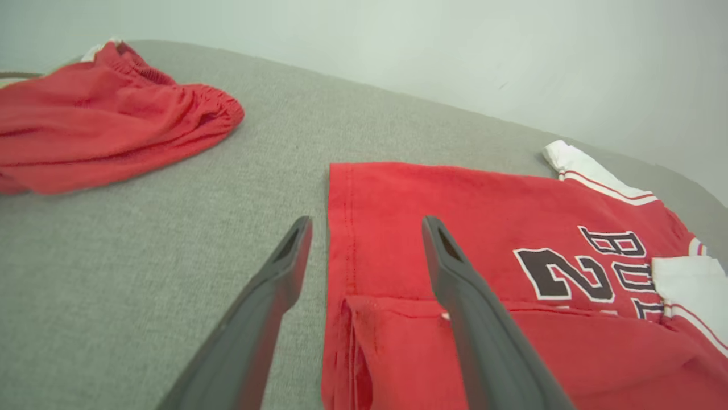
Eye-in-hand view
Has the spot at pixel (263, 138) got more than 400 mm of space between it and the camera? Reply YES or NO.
NO
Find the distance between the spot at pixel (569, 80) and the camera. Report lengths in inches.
20.2 in
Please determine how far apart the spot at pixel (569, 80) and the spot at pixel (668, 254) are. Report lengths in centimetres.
39.4 cm
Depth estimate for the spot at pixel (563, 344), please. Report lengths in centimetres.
15.9 cm
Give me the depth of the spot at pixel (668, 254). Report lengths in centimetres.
25.0 cm
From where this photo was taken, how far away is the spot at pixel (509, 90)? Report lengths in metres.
0.528 m
